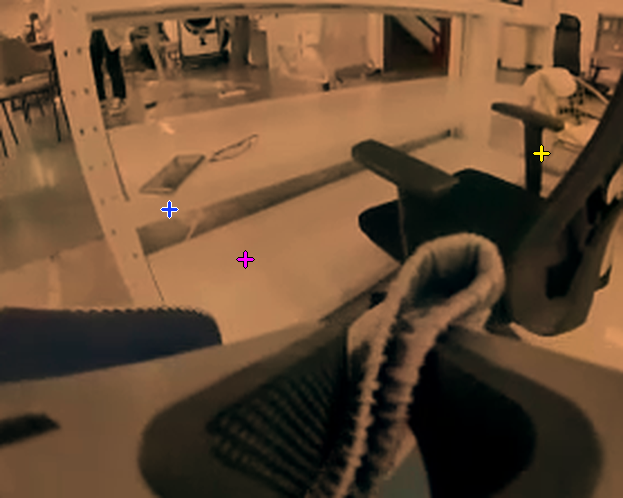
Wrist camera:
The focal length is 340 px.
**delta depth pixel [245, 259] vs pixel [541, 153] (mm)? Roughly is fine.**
about 380 mm

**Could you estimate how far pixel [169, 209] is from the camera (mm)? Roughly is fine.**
about 630 mm

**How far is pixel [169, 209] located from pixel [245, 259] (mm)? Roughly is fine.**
about 604 mm

